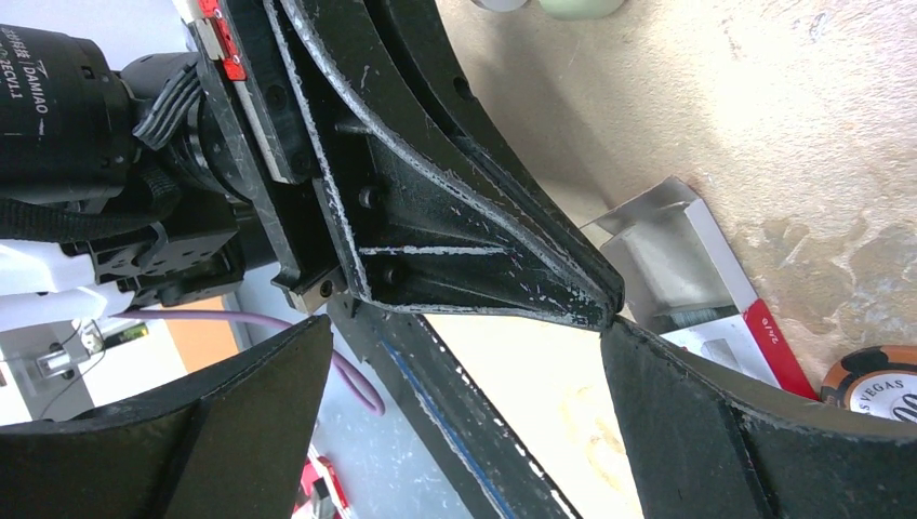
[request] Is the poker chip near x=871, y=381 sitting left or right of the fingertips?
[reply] right
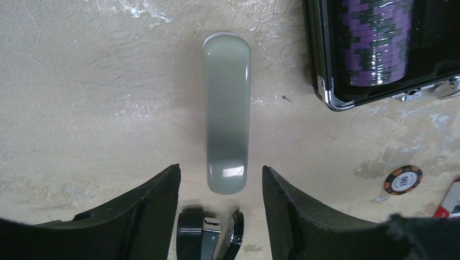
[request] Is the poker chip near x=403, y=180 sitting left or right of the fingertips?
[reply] right
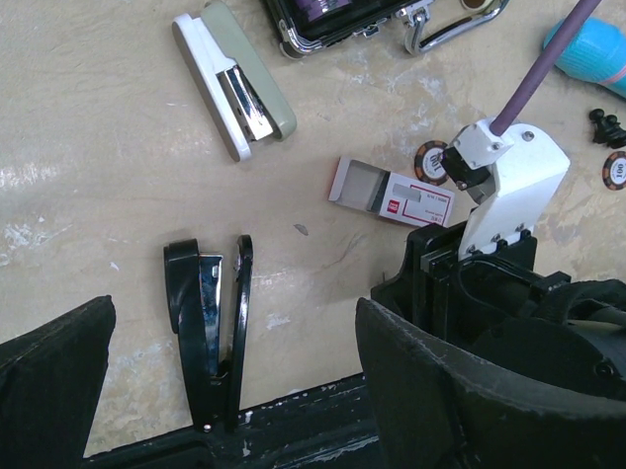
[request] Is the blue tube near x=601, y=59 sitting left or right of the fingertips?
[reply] right
